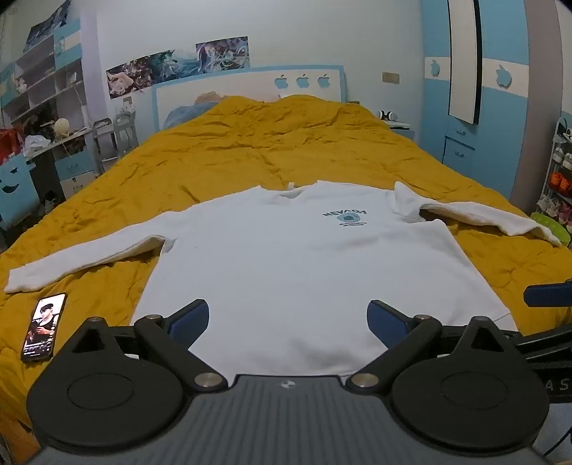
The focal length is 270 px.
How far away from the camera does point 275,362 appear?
23.5cm

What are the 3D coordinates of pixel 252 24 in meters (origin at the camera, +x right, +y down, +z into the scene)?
(-0.268, -1.658, 1.556)

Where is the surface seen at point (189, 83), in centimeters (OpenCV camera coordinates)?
(-77.2, -122.5, 173.8)

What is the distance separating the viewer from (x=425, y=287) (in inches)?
12.46

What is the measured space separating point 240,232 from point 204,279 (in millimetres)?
146

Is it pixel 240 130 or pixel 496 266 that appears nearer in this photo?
pixel 496 266

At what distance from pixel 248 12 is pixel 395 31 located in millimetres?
1227

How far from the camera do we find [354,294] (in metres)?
0.319

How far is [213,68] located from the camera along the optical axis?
1.726 meters

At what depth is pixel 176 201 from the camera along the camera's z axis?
0.678 metres

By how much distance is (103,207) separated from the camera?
26.08 inches

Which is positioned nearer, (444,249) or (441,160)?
(444,249)

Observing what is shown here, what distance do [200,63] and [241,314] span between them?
2123 millimetres

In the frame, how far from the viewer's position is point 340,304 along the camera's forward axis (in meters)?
0.303

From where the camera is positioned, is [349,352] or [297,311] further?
[297,311]

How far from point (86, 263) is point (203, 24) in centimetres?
207.3

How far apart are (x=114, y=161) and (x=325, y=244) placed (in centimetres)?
188.7

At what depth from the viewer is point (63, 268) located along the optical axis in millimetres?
367

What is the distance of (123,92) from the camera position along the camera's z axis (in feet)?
5.549

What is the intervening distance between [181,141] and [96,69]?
1.397 metres

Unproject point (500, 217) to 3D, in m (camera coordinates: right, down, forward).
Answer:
(0.473, -0.047, 0.450)

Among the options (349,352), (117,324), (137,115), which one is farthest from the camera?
(137,115)

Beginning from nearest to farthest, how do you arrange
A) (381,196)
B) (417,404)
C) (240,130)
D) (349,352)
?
(417,404)
(349,352)
(381,196)
(240,130)
